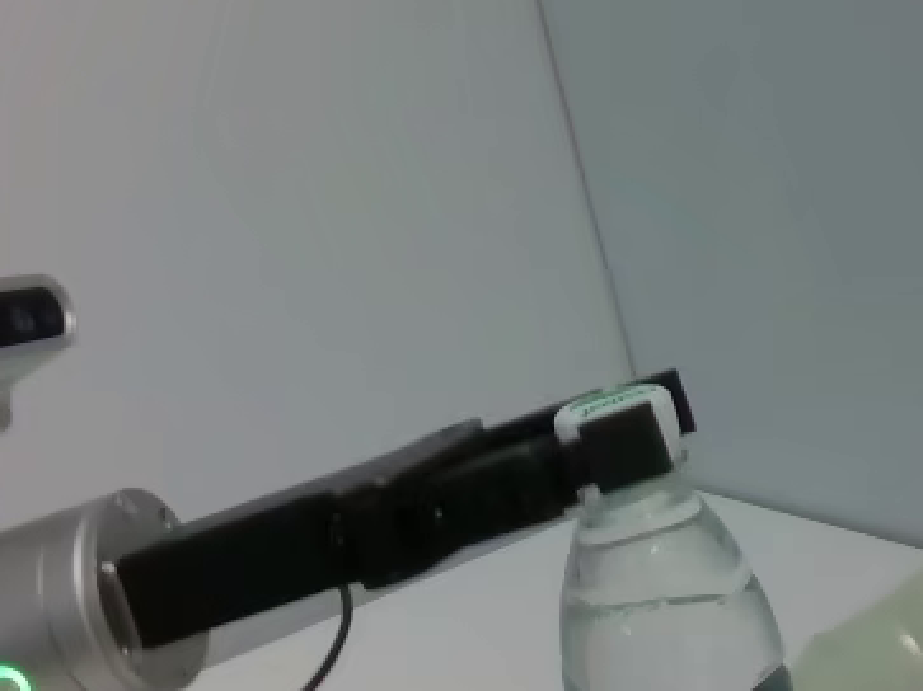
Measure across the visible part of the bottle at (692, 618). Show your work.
Physical size ≈ 5.6 cm
Edges: (562, 646), (769, 602)
Size in pixels = sqrt((769 - 562)^2 + (646 - 602)^2) = 212 px
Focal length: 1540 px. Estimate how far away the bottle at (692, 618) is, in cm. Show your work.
Depth = focal length * physical size / size in pixels = 1540 * 5.6 / 212 = 40.7 cm
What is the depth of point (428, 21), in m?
0.893
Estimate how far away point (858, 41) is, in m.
0.681
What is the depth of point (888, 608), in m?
0.552
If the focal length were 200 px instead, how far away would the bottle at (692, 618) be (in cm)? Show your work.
Depth = focal length * physical size / size in pixels = 200 * 5.6 / 212 = 5.3 cm
